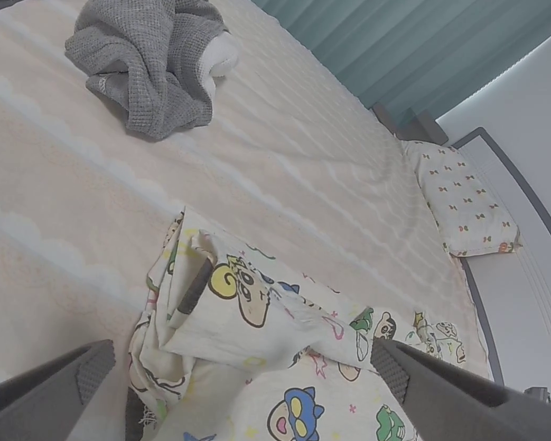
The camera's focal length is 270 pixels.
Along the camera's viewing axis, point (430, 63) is 1367 millimeters out.
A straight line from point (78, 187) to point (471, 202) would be 1347 millimeters long.
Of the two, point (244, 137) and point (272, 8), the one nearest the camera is point (244, 137).
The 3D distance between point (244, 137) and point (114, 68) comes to 172 millimeters.
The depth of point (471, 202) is 1069 millimeters.
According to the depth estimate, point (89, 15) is 169 millimeters from the camera.
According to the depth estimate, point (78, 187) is 149 millimeters from the camera.
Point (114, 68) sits 172 millimeters from the camera.
